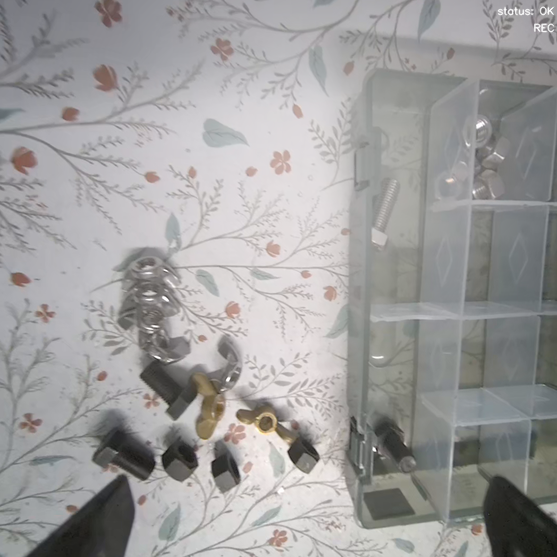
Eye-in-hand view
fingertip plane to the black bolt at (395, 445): 14.1 cm
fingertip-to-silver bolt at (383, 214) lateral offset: 6.0 cm right
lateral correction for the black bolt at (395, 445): 7.3 cm right
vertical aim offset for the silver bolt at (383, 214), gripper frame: 1.9 cm up
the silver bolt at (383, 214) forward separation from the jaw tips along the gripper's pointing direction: 20.4 cm
